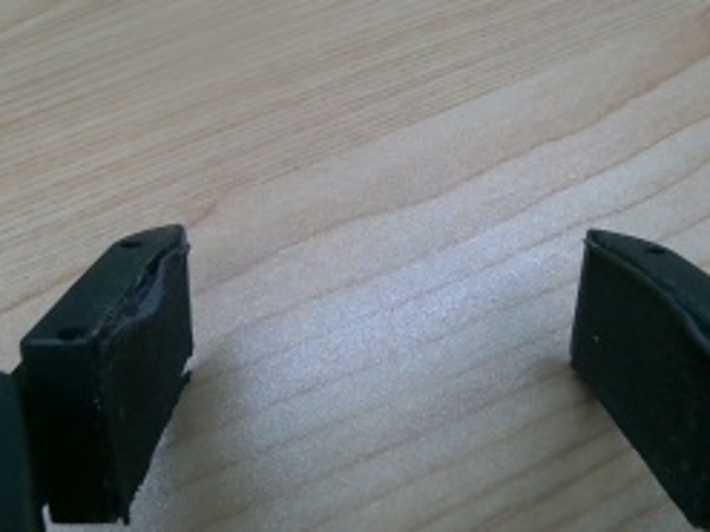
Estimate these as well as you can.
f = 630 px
Input: distance from camera to the point at (x=377, y=90)?
A) 0.051m
B) 0.101m
C) 0.143m
D) 0.072m
Output: C)
Input: distance from camera to the point at (x=515, y=470)?
A) 0.099m
B) 0.052m
C) 0.187m
Output: A)
Input: distance from camera to the point at (x=412, y=176)?
A) 0.129m
B) 0.014m
C) 0.030m
D) 0.062m
Output: A)
Input: distance from camera to the point at (x=205, y=395)?
A) 0.055m
B) 0.104m
Output: B)
Input: distance from camera to the point at (x=607, y=191)?
A) 0.538m
B) 0.262m
C) 0.128m
Output: C)
